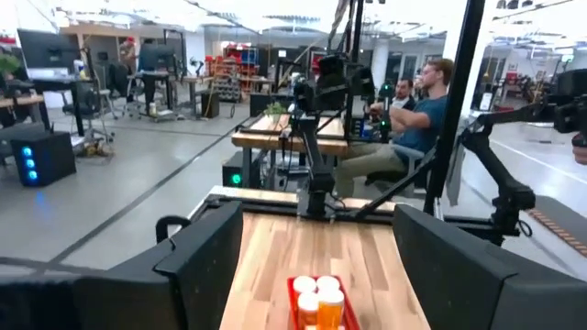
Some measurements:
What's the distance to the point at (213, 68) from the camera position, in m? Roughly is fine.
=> The point at (213, 68) is at a depth of 5.5 m.
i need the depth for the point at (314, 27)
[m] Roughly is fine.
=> Relative to the camera, the point at (314, 27) sits at a depth of 5.2 m.
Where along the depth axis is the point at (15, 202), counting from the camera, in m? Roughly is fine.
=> The camera sees the point at (15, 202) at a depth of 2.7 m.
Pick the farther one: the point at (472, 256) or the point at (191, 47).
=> Checking the point at (472, 256) against the point at (191, 47), the farther from the camera turns out to be the point at (191, 47).
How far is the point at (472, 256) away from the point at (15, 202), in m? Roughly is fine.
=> Between the point at (472, 256) and the point at (15, 202), the distance is 3.7 m.
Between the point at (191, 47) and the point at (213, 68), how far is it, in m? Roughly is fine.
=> The point at (213, 68) and the point at (191, 47) sit about 0.6 m from each other.
